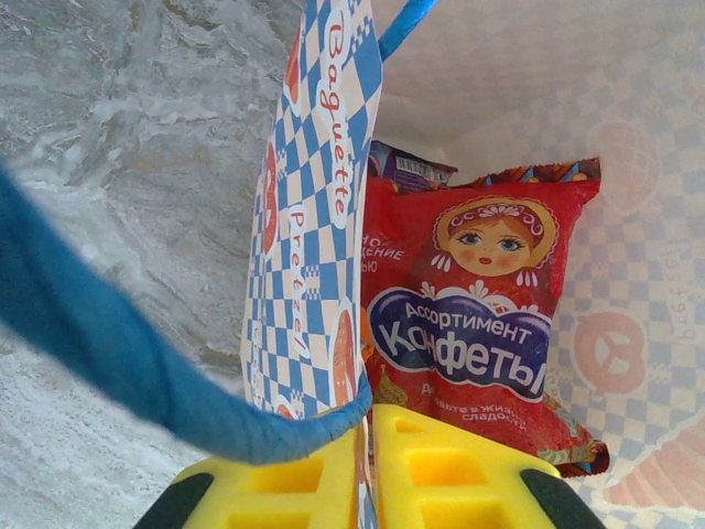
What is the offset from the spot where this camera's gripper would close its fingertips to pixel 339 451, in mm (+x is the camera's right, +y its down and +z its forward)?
(-4, -5, -24)

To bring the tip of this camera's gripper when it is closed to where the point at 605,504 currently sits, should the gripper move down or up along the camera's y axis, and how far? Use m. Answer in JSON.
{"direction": "down", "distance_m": 0.102}

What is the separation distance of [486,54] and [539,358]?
0.170 meters

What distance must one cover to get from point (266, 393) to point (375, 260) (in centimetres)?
12.2

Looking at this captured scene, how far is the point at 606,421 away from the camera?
10.63 inches

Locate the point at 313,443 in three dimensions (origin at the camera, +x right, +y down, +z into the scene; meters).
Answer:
(-0.007, 0.030, 0.072)

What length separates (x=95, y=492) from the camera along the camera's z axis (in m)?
0.294

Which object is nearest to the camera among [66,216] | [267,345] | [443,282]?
[267,345]

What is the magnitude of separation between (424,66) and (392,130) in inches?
3.92

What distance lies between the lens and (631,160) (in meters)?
0.253

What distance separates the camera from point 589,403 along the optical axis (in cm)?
28.1

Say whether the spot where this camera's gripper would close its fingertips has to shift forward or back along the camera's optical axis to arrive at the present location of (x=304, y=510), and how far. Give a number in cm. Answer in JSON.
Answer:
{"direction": "back", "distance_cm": 3.7}

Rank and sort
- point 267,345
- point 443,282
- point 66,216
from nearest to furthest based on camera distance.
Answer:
point 267,345
point 443,282
point 66,216

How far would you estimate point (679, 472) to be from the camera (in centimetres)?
23.0

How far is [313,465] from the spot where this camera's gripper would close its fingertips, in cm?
2.6

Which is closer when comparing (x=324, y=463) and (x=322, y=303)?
(x=324, y=463)

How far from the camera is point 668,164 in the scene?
0.238 meters

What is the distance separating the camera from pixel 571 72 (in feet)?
0.794

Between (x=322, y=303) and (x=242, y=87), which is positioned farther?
(x=242, y=87)

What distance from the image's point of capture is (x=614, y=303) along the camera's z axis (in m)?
0.275

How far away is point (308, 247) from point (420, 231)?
154mm

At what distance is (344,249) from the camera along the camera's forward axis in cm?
10.3

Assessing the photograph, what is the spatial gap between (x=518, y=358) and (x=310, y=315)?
14.8 centimetres

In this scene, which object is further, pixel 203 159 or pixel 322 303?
pixel 203 159

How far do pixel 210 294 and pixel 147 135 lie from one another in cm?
12.9

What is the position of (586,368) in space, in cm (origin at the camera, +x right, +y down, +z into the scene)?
(15.2, 6.9, 28.6)

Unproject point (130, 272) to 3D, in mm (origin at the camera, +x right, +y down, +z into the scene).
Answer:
(-165, 5, 311)
